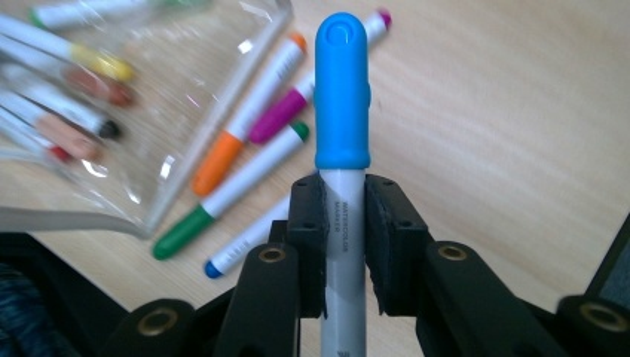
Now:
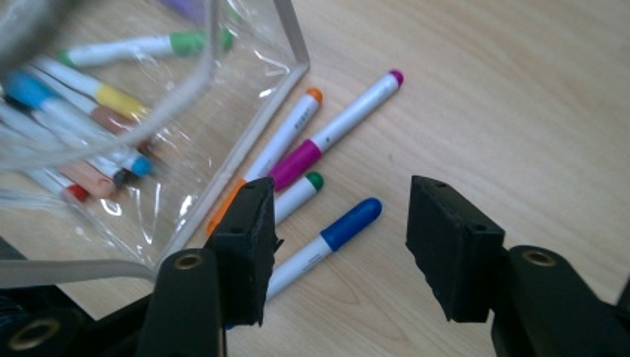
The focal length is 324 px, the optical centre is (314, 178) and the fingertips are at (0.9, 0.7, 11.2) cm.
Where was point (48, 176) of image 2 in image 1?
[26, 136]
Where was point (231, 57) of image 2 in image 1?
[211, 8]
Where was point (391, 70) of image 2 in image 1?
[378, 10]
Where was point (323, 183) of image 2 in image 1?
[308, 133]
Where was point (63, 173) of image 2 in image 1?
[40, 133]
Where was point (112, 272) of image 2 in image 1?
[93, 226]
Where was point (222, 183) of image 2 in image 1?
[204, 137]
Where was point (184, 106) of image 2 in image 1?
[163, 61]
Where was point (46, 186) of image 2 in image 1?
[25, 146]
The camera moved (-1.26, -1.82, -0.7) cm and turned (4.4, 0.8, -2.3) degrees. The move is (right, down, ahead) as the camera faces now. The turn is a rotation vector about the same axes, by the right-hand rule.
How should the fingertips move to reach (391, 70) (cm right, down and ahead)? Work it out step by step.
In image 1: (378, 10)
Lens distortion: small
With the camera's turn undone = (378, 10) rotated by (-4.4, -0.8, 2.3) degrees = (377, 43)
Parallax in y = 43 - 70 = -27 px
Pixels from centre = 43 - 178 = -135 px
Depth = (focal length · move down - pixels from centre · move ahead) / parallax = (324 · (-1.82) - (-135) · (-0.7)) / (-27) = (-589.68 - 94.5) / (-27) = -684.18 / (-27) = 25.3 cm
Right of the camera = (x - centre x) · depth / focal length = (391 - 314) · 25.3 / 324 = 6.0 cm
Down from the camera = (y - centre y) · depth / focal length = (70 - 178) · 25.3 / 324 = -8.4 cm
From the fingertips = (right, down, depth) - fingertips = (6.0, -8.4, 25.3) - (0.9, 0.7, 11.2) = (5.1, -9.1, 14.1) cm
Is that point where the fingertips would close? no
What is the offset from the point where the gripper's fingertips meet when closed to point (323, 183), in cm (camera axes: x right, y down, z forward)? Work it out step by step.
In image 1: (308, 133)
Lens distortion: small
With the camera's turn undone = (308, 133) rotated by (-4.4, -0.8, 2.3) degrees = (305, 158)
Parallax in y = 158 - 183 = -25 px
Pixels from centre = 158 - 178 = -20 px
Depth = (focal length · move down - pixels from centre · move ahead) / parallax = (324 · (-1.82) - (-20) · (-0.7)) / (-25) = (-589.68 - 14) / (-25) = -603.68 / (-25) = 24.1 cm
Right of the camera = (x - centre x) · depth / focal length = (323 - 314) · 24.1 / 324 = 0.7 cm
Down from the camera = (y - centre y) · depth / focal length = (183 - 178) · 24.1 / 324 = 0.4 cm
From the fingertips = (right, down, depth) - fingertips = (0.7, 0.4, 24.1) - (0.9, 0.7, 11.2) = (-0.2, -0.3, 12.9) cm
Is that point where the fingertips would close? no
